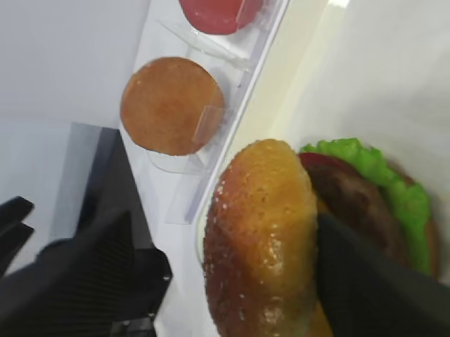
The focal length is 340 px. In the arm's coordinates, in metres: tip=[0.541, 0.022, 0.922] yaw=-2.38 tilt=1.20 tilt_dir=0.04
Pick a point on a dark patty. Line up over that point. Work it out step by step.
Dark patty: pixel (355, 203)
Spot straight below the gripper: (225, 228)
Error right in the picture ≈ 0.004 m
Error up in the picture ≈ 0.013 m
Picture right, in the arm's axes = (cos(yaw), sin(yaw)) = (cos(-2.38), sin(-2.38)) = (-0.724, -0.690)
Picture up, in the arm's axes = (-sin(yaw), cos(yaw)) = (0.690, -0.724)
Move = error right × picture right + error up × picture up = 0.004 × (-0.724, -0.690) + 0.013 × (0.690, -0.724) = (0.006, -0.012) m
Goal = tip + move = (0.541, 0.022) + (0.006, -0.012) = (0.547, 0.010) m
Length of the move = √(0.006² + (-0.012)²) = 0.013 m
Lined up before moving (within 0.02 m)? 0.013 < 0.02, so yes
